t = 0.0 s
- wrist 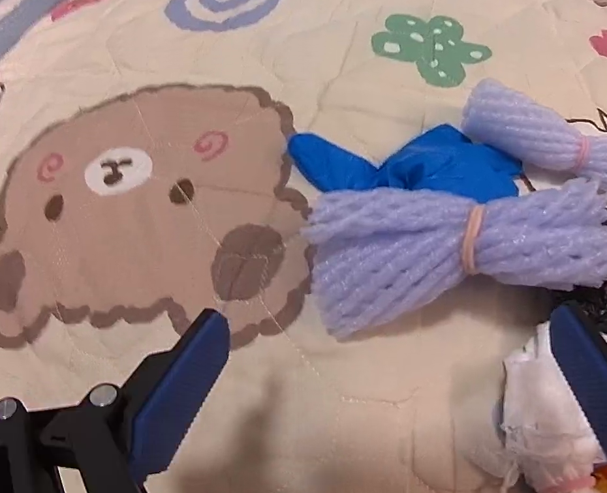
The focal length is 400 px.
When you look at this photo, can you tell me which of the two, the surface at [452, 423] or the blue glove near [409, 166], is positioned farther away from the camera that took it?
the blue glove near [409, 166]
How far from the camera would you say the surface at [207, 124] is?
roughly 24.2 centimetres
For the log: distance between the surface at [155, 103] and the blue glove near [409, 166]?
roughly 18.0 centimetres
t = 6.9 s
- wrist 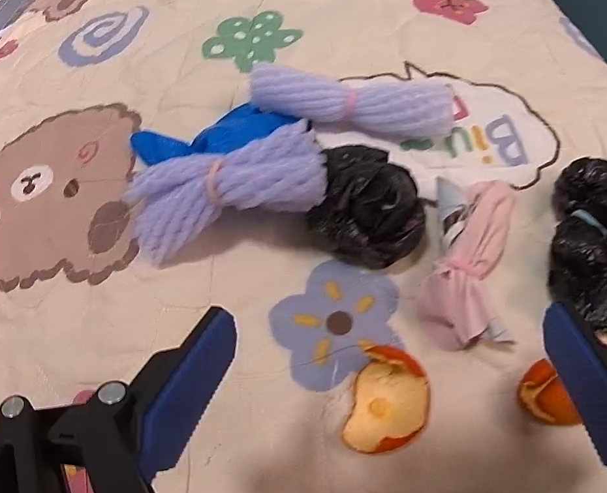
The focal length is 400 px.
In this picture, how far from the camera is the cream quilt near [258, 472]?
roughly 18.6 centimetres
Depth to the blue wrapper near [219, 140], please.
roughly 26.4 centimetres
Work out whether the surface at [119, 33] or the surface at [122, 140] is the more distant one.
the surface at [119, 33]
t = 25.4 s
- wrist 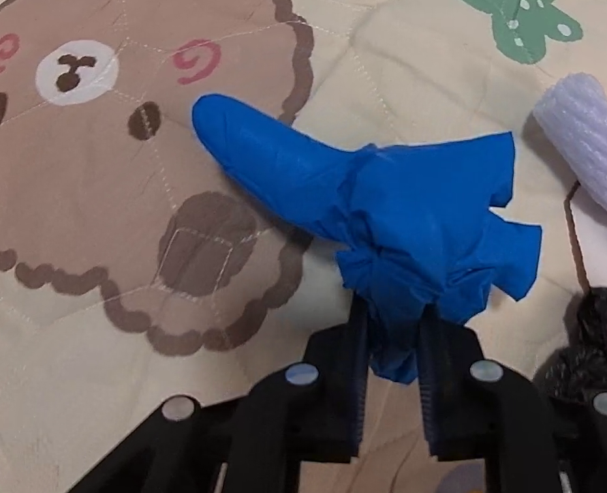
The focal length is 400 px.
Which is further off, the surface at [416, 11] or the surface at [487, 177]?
the surface at [416, 11]
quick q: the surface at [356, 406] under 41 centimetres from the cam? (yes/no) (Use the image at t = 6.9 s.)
yes
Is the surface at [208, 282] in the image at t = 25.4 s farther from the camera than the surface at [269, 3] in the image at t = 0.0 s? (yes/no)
no
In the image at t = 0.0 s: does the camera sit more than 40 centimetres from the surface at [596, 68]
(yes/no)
no
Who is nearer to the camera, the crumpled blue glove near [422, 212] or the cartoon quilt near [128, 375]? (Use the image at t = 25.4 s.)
the crumpled blue glove
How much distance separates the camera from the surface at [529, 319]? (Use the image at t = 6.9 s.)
roughly 21.1 centimetres
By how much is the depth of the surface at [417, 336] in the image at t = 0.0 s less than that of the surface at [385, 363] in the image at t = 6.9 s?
3.2 centimetres
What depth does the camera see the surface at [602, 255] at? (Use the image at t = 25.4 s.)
roughly 15.8 centimetres
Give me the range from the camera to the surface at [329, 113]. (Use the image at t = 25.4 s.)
roughly 16.1 centimetres
